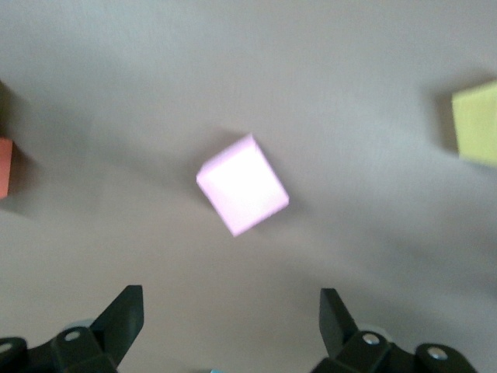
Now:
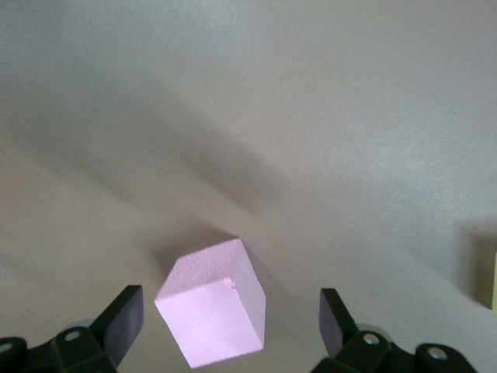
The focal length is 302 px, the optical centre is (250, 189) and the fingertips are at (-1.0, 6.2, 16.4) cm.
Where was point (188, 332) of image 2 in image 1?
[226, 201]
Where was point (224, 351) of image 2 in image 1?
[260, 211]
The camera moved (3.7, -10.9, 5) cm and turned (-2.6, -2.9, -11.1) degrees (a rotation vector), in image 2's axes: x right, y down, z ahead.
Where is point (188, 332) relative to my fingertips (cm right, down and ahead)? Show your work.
Match in image 1: (226, 201)
Lens distortion: small
Corrected for the turn = (226, 201) rotated by (2.6, 2.9, 11.1) degrees = (241, 184)
Disparity in y = 184 - 332 = -148 px
Pixels from centre = 184 - 189 = -5 px
Depth = (focal length * move down - pixels from centre * move ahead) / disparity = (302 * (-10.9) - (-5) * 5) / (-148) = (-3291.8 - (-25)) / (-148) = -3266.8 / (-148) = 22.1 cm
Right of the camera = (x - centre x) * depth / focal length = (188 - 250) * 22.1 / 302 = -4.5 cm
Down from the camera = (y - centre y) * depth / focal length = (332 - 189) * 22.1 / 302 = 10.5 cm
Offset = (right, down, depth) - fingertips = (-4.5, 10.5, 22.1) - (-1.0, 6.2, 16.4) = (-3.5, 4.3, 5.7) cm
Between the fingers? no
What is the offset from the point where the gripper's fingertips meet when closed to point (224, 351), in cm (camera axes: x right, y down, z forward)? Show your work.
Match in image 1: (260, 211)
Lens distortion: small
Corrected for the turn = (260, 211) rotated by (2.6, 2.9, 11.1) degrees = (272, 200)
Disparity in y = 200 - 351 = -151 px
Pixels from centre = 200 - 189 = 11 px
Depth = (focal length * move down - pixels from centre * move ahead) / disparity = (302 * (-10.9) - 11 * 5) / (-151) = (-3291.8 - 55) / (-151) = -3346.8 / (-151) = 22.2 cm
Right of the camera = (x - centre x) * depth / focal length = (224 - 250) * 22.2 / 302 = -1.9 cm
Down from the camera = (y - centre y) * depth / focal length = (351 - 189) * 22.2 / 302 = 11.9 cm
Offset = (right, down, depth) - fingertips = (-1.9, 11.9, 22.2) - (-1.0, 6.2, 16.4) = (-0.9, 5.7, 5.8) cm
Between the fingers? no
